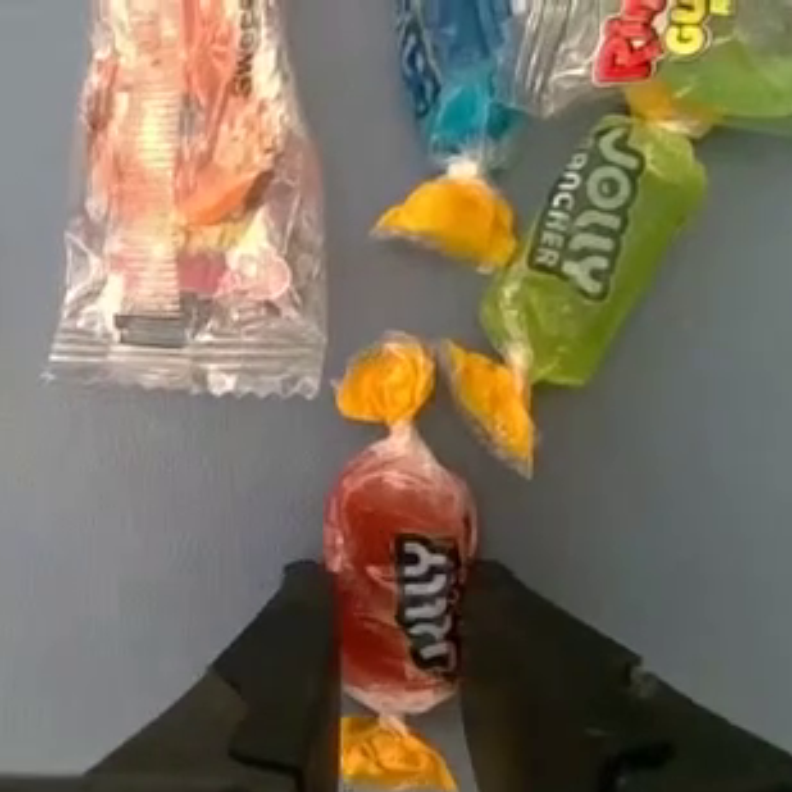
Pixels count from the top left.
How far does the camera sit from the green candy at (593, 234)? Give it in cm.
10.1 cm
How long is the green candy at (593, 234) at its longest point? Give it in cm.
3.1 cm
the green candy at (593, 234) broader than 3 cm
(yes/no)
No
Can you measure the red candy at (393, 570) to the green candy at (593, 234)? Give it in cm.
4.8 cm
